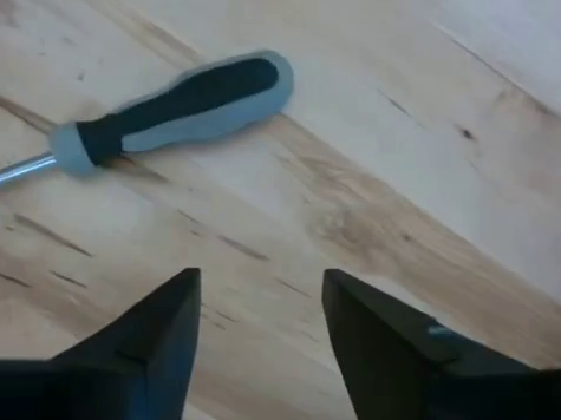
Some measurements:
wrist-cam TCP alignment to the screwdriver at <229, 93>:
left: 1.0 centimeters / up: 4.8 centimeters
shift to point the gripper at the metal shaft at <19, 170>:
left: 9.5 centimeters / up: 1.8 centimeters
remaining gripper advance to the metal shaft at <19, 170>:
5.5 centimeters
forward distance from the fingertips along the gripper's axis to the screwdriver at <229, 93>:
6.0 centimeters
